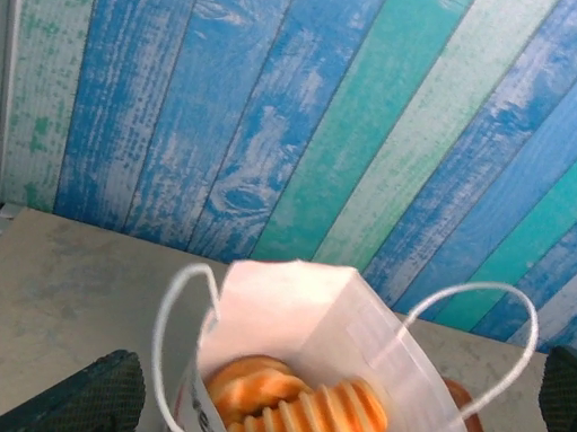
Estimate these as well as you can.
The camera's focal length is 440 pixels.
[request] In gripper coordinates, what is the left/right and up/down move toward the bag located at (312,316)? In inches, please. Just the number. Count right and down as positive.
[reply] [-1.1, 7.8]
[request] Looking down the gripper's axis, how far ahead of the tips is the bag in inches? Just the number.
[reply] 10.2
